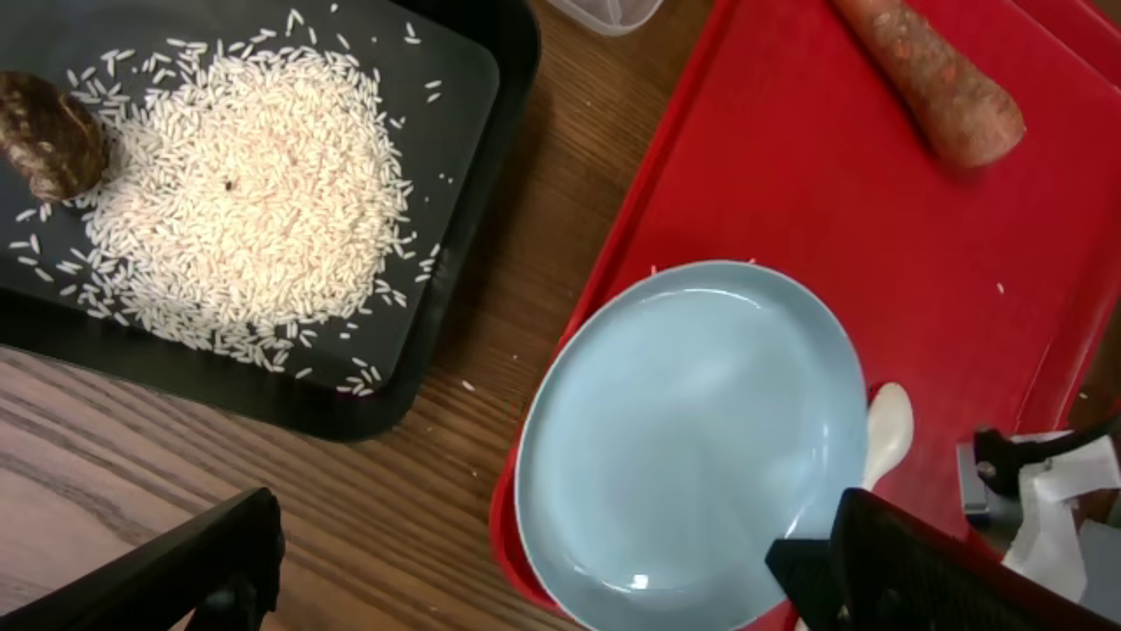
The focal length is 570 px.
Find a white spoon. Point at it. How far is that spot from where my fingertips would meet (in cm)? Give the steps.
Where the fingertips would meet: at (556, 518), depth ≈ 9.5 cm
White spoon: at (885, 437), depth ≈ 31.1 cm
Ahead = object depth - fingertip depth = 31.1 - 9.5 = 21.6 cm
Right of the fingertips ≈ 17.9 cm
Down from the fingertips ≈ 3.3 cm
Distance = √(ahead² + right² + down²) = √(21.6² + 17.9² + 3.3²) = 28.2 cm
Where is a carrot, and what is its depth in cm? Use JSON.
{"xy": [939, 79], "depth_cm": 27.9}
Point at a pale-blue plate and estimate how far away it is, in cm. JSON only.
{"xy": [690, 437], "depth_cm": 28.8}
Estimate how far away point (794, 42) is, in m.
0.288
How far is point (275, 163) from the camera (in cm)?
23.3
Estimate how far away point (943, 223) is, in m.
0.317
